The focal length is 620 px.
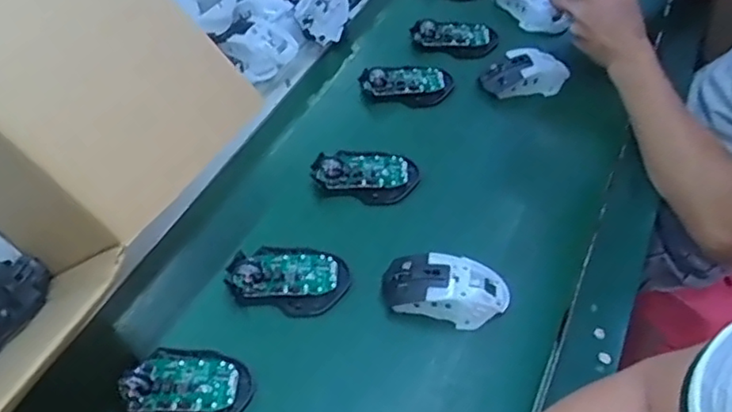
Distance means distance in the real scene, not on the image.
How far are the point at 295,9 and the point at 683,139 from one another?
20.34 inches

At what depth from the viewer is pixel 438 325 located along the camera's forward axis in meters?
0.571

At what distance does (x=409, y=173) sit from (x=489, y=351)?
21.2cm

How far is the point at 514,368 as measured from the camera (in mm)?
567

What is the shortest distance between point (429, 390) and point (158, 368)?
0.780ft

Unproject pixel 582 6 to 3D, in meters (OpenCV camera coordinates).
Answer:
(0.252, -0.232, 0.716)

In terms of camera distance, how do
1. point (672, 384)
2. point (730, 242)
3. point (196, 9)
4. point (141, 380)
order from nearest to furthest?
point (672, 384) < point (141, 380) < point (730, 242) < point (196, 9)

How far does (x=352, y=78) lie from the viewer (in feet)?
2.520

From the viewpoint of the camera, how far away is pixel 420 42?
0.826 m

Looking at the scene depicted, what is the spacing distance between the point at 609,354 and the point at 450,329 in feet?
0.461

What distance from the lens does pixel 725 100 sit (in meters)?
0.734

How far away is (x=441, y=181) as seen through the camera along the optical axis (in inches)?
32.02

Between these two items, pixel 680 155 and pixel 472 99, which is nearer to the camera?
pixel 680 155

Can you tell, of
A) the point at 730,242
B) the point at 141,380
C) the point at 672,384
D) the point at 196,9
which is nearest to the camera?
the point at 672,384

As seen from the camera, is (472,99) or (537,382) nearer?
(537,382)

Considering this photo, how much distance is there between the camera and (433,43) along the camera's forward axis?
81.7 cm

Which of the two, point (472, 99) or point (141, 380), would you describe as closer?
point (141, 380)

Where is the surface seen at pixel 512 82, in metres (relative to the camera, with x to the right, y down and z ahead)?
(0.175, -0.148, 0.739)

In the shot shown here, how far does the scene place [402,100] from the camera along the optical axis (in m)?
0.757

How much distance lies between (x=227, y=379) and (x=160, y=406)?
0.190 ft

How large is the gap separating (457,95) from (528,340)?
310mm

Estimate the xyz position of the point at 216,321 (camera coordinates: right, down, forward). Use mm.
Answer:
(-138, 107, 569)

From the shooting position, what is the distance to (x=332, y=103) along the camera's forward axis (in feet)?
2.605
